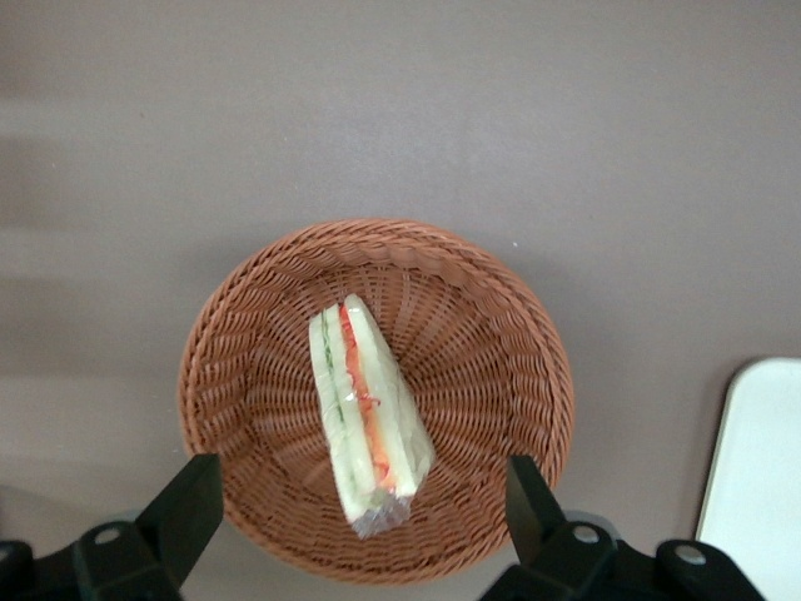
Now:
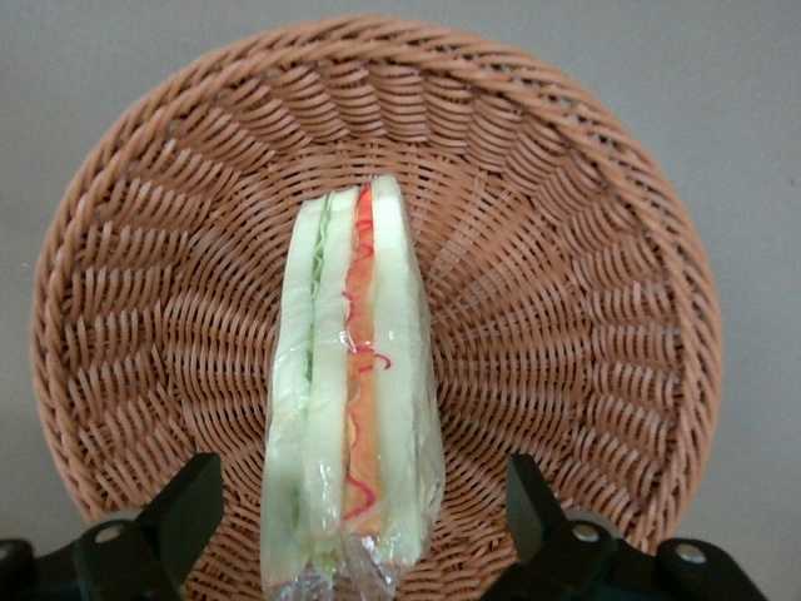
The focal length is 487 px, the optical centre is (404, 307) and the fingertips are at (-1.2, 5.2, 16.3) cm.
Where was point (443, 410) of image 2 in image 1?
[422, 410]
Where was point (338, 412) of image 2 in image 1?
[361, 433]
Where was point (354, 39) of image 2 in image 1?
[314, 236]
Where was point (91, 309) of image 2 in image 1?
[210, 414]
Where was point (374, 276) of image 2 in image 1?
[360, 357]
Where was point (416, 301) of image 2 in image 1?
[385, 364]
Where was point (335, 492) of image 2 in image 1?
[369, 471]
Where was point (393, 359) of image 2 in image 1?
[381, 400]
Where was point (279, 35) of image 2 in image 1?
[273, 247]
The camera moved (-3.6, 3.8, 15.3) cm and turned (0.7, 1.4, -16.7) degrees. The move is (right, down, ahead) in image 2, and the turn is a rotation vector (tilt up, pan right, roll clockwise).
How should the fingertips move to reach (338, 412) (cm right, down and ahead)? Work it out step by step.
In image 1: (361, 433)
Lens distortion: small
Without the rotation = (361, 433) rotated by (-0.7, -1.4, 16.7) degrees = (313, 420)
Disparity in x = 313 - 338 = -25 px
Pixels from centre = 313 - 404 = -91 px
Depth = (focal length × move right - pixels from centre × move ahead) / disparity = (487 × (-3.6) - (-91) × 15.3) / (-25) = (-1753.2 - (-1392.3)) / (-25) = -360.9 / (-25) = 14.4 cm
Right of the camera = (x - centre x) × depth / focal length = (338 - 404) × 14.4 / 487 = -2.0 cm
Down from the camera = (y - centre y) × depth / focal length = (412 - 307) × 14.4 / 487 = 3.1 cm
Offset = (right, down, depth) - fingertips = (-2.0, 3.1, 14.4) - (-1.2, 5.2, 16.3) = (-0.8, -2.1, -1.9) cm
Between the fingers? no
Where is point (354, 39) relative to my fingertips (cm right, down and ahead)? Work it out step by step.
In image 1: (314, 236)
Lens distortion: small
Without the rotation = (314, 236) rotated by (-0.7, -1.4, 16.7) degrees = (325, 217)
Disparity in y = 217 - 39 = 178 px
Pixels from centre = 217 - 307 = -90 px
Depth = (focal length × move down - pixels from centre × move ahead) / disparity = (487 × 3.8 - (-90) × 15.3) / 178 = (1850.6 - (-1377)) / 178 = 3227.6 / 178 = 18.1 cm
Right of the camera = (x - centre x) × depth / focal length = (354 - 404) × 18.1 / 487 = -1.9 cm
Down from the camera = (y - centre y) × depth / focal length = (39 - 307) × 18.1 / 487 = -10.0 cm
Offset = (right, down, depth) - fingertips = (-1.9, -10.0, 18.1) - (-1.2, 5.2, 16.3) = (-0.7, -15.2, 1.8) cm
Between the fingers? no
